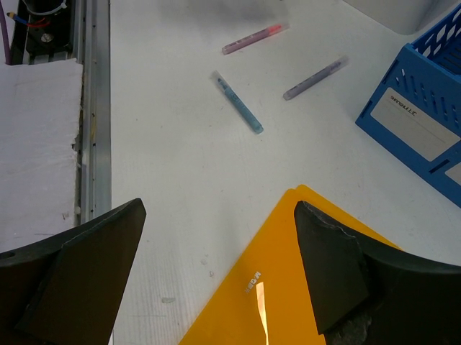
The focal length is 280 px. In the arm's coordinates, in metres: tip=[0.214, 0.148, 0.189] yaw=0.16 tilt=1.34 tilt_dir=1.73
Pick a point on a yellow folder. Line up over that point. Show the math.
Yellow folder: at (260, 305)
Going straight down, the gripper lands at: (224, 262)
Gap right in the picture ≈ 0.037 m
Gap up in the picture ≈ -0.043 m
Picture right, in the arm's axes = (cos(yaw), sin(yaw)) = (cos(0.16), sin(0.16)) = (0.987, 0.159)
Picture up, in the arm's axes = (-sin(yaw), cos(yaw)) = (-0.159, 0.987)
Move = gap right × picture right + gap up × picture up = 0.037 × (0.987, 0.159) + (-0.043) × (-0.159, 0.987) = (0.043, -0.037) m
Goal = tip + move = (0.214, 0.148) + (0.043, -0.037) = (0.257, 0.111) m
Distance to move = √(0.043² + (-0.037)²) = 0.057 m
Lined up before the move (within 0.02 m)? 0.057 ≥ 0.02, so no
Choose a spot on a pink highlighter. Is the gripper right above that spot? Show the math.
Pink highlighter: at (277, 28)
Going straight down, the gripper lands at: (224, 262)
Gap right in the picture ≈ 0.081 m
Gap up in the picture ≈ 0.365 m
Picture right, in the arm's axes = (cos(yaw), sin(yaw)) = (cos(0.16), sin(0.16)) = (0.987, 0.159)
Picture up, in the arm's axes = (-sin(yaw), cos(yaw)) = (-0.159, 0.987)
Move = gap right × picture right + gap up × picture up = 0.081 × (0.987, 0.159) + 0.365 × (-0.159, 0.987) = (0.022, 0.373) m
Goal = tip + move = (0.214, 0.148) + (0.022, 0.373) = (0.236, 0.521) m
Distance to move = √(0.022² + 0.373²) = 0.374 m
Lined up (within 0.02 m)? 0.374 ≥ 0.02, so no
